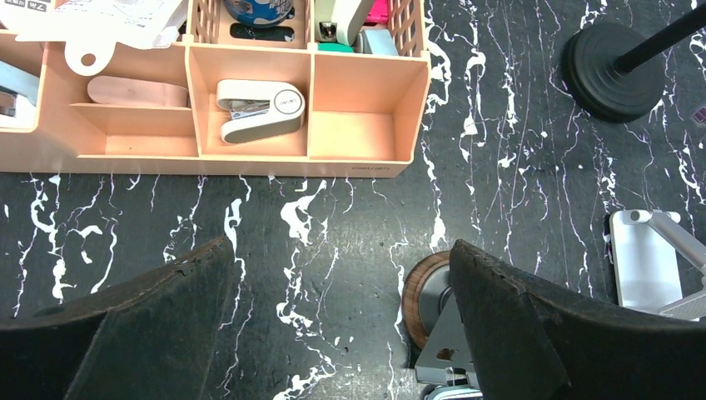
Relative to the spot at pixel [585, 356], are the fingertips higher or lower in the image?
In the image, the fingertips appear higher than the spot at pixel [585, 356].
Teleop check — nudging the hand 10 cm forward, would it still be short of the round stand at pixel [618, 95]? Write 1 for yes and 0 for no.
1
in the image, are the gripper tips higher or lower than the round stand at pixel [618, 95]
The gripper tips are lower in the image.
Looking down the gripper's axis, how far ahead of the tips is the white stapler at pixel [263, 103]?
About 14.9 cm along the axis.
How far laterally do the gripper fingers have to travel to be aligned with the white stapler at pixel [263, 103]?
Roughly 6.0 cm left for the white stapler at pixel [263, 103].
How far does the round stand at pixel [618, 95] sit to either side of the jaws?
28.3 cm right, more or less.
